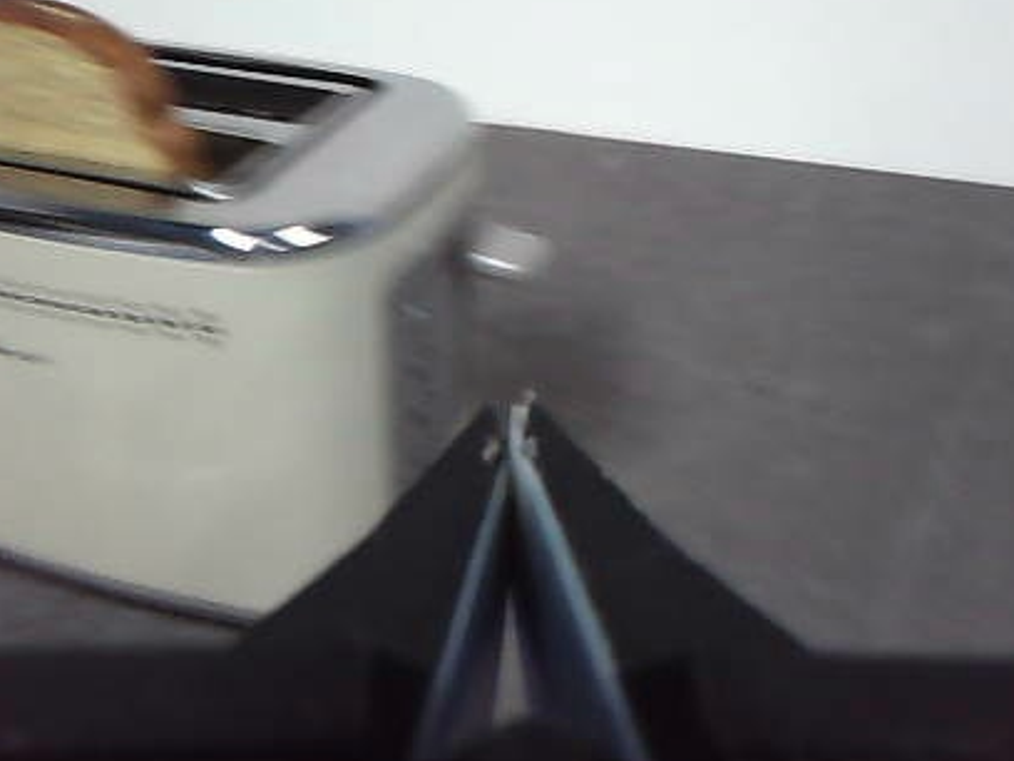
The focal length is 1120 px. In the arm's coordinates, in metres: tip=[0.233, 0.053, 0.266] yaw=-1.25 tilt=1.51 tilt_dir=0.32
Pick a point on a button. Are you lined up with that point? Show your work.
Button: pixel (508, 254)
Where the gripper would land if lowered straight down: below the picture
Gap right in the picture ≈ 0.004 m
Gap up in the picture ≈ 0.286 m
Picture right, in the arm's axes = (cos(yaw), sin(yaw)) = (cos(-1.25), sin(-1.25)) = (0.315, -0.949)
Picture up, in the arm's axes = (-sin(yaw), cos(yaw)) = (0.949, 0.315)
Move = gap right × picture right + gap up × picture up = 0.004 × (0.315, -0.949) + 0.286 × (0.949, 0.315) = (0.273, 0.086) m
New position = tip + move = (0.233, 0.053) + (0.273, 0.086) = (0.506, 0.139) m
Distance to move = √(0.273² + 0.086²) = 0.286 m
Lined up (within 0.02 m)? 0.286 ≥ 0.02, so no
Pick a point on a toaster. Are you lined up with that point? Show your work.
Toaster: pixel (118, 344)
Where the gripper would land if lowered straight down: below the picture
Gap right in the picture ≈ -0.126 m
Gap up in the picture ≈ 0.224 m
Picture right, in the arm's axes = (cos(yaw), sin(yaw)) = (cos(-1.25), sin(-1.25)) = (0.315, -0.949)
Picture up, in the arm's axes = (-sin(yaw), cos(yaw)) = (0.949, 0.315)
Move = gap right × picture right + gap up × picture up = -0.126 × (0.315, -0.949) + 0.224 × (0.949, 0.315) = (0.173, 0.190) m
New position = tip + move = (0.233, 0.053) + (0.173, 0.190) = (0.406, 0.243) m
Distance to move = √(0.173² + 0.190²) = 0.257 m
Lined up (within 0.02 m)? 0.257 ≥ 0.02, so no
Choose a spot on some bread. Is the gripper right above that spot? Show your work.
Bread: pixel (33, 93)
Where the gripper would land if lowered straight down: below the picture
Gap right in the picture ≈ -0.161 m
Gap up in the picture ≈ 0.265 m
Picture right, in the arm's axes = (cos(yaw), sin(yaw)) = (cos(-1.25), sin(-1.25)) = (0.315, -0.949)
Picture up, in the arm's axes = (-sin(yaw), cos(yaw)) = (0.949, 0.315)
Move = gap right × picture right + gap up × picture up = -0.161 × (0.315, -0.949) + 0.265 × (0.949, 0.315) = (0.201, 0.236) m
New position = tip + move = (0.233, 0.053) + (0.201, 0.236) = (0.434, 0.289) m
Distance to move = √(0.201² + 0.236²) = 0.310 m
Lined up (within 0.02 m)? 0.310 ≥ 0.02, so no
